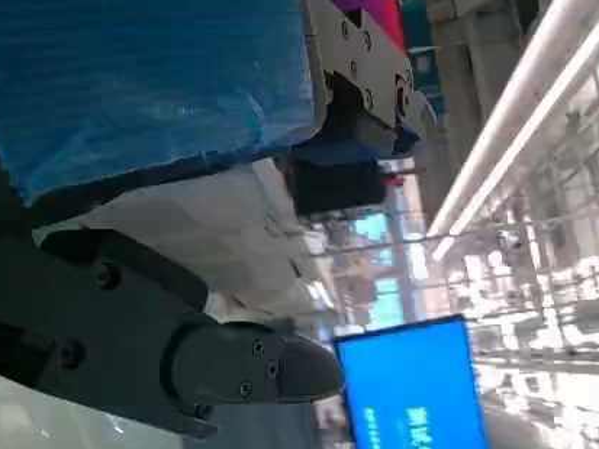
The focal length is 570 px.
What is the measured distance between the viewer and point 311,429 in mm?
1043

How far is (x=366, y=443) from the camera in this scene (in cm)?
136.8

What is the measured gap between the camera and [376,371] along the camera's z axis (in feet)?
4.56

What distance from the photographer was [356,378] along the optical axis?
139.2 centimetres

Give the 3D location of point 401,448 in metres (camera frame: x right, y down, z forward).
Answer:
(0.252, 0.555, 1.360)

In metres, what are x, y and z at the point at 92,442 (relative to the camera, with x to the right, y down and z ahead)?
(-0.147, 0.155, 0.401)

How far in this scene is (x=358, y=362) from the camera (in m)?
1.40

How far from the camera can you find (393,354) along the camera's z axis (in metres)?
1.39

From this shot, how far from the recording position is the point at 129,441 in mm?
429

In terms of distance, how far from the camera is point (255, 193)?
1.98m

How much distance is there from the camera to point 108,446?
16.34 inches
